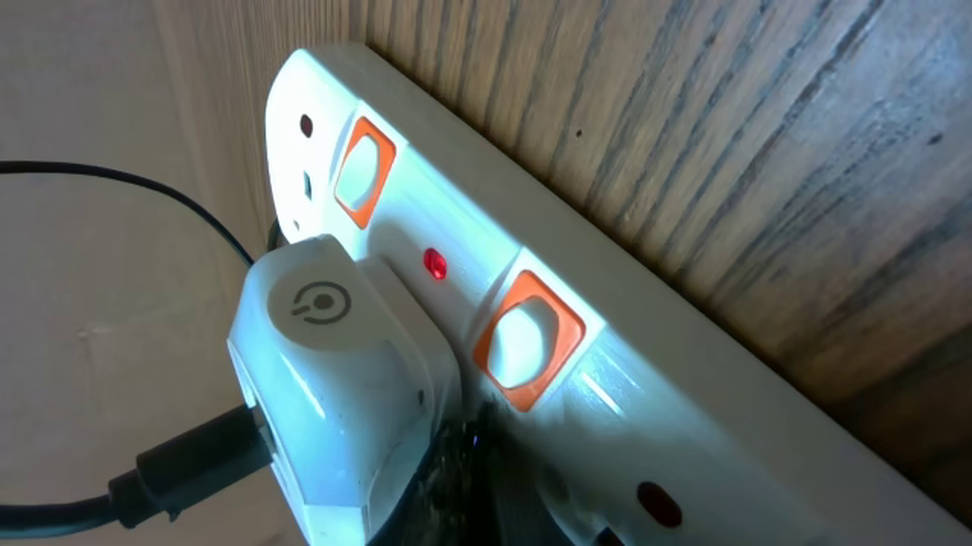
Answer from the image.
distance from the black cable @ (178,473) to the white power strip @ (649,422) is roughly 3.0 in
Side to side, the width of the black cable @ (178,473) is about 0.4 in.
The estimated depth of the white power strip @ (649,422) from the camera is 2.8 in.
